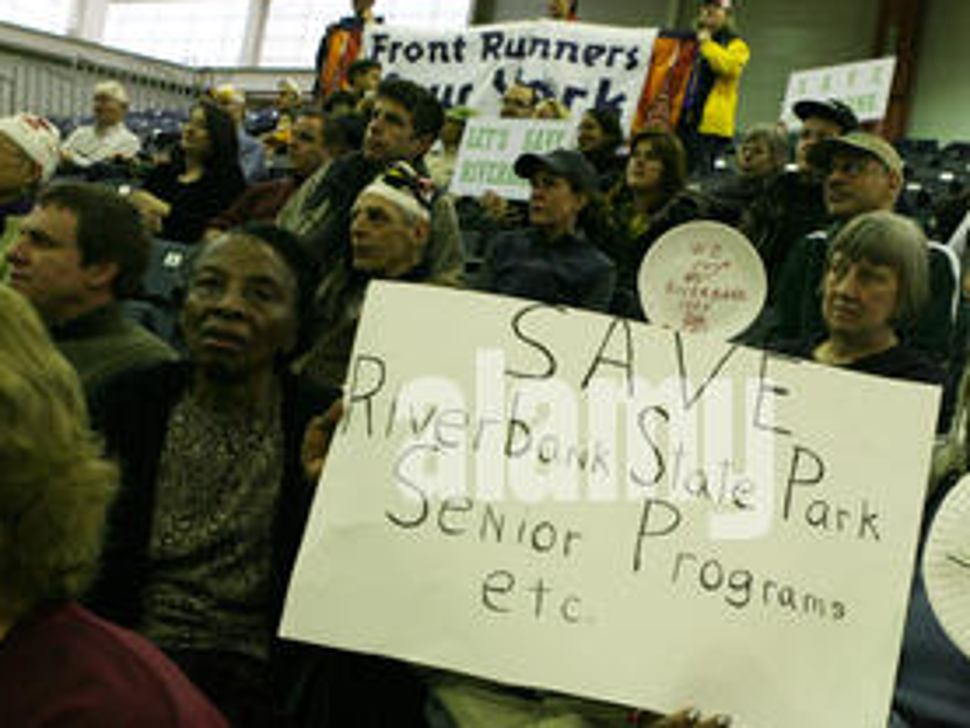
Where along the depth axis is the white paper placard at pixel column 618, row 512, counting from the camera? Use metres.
1.51
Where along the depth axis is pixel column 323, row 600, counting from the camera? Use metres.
1.51
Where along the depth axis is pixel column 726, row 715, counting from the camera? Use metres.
1.46
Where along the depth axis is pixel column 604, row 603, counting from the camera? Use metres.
1.48
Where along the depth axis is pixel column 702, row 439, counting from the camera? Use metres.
1.52
